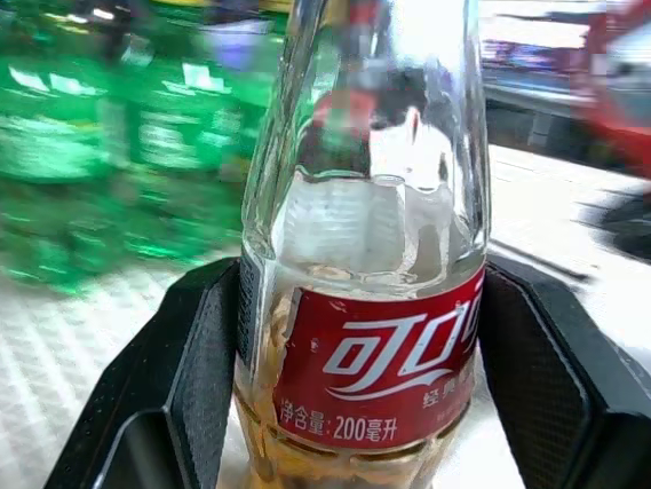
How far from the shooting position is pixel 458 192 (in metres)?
0.080

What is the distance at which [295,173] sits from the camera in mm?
81

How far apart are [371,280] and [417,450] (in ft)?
0.119

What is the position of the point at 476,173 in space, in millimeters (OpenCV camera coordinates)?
(27, -13, 82)

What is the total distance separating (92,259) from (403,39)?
19.8 centimetres

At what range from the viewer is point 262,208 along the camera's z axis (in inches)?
3.28

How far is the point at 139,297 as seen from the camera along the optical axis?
239 millimetres

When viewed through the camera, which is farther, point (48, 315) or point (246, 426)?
point (48, 315)

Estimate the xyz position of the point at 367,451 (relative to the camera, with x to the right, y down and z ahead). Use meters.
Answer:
(0.008, 0.039, 0.084)

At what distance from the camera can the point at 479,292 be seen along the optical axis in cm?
8.5

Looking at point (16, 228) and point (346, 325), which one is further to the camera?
point (16, 228)

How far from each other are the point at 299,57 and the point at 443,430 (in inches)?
2.96

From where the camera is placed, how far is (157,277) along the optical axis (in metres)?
0.256

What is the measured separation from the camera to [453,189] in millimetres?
80

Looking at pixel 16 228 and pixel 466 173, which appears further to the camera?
pixel 16 228

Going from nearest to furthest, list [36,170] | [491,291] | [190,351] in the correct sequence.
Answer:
[190,351] < [491,291] < [36,170]

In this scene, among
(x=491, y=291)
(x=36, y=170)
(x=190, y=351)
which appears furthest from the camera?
(x=36, y=170)

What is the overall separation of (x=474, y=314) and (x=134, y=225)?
18.9 cm

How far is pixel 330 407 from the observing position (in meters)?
0.081

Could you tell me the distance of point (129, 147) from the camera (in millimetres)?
207

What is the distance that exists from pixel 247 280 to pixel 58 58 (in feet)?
0.526

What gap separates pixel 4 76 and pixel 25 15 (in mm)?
26

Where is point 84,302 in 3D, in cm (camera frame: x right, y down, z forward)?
(-12.4, 3.0, 22.8)
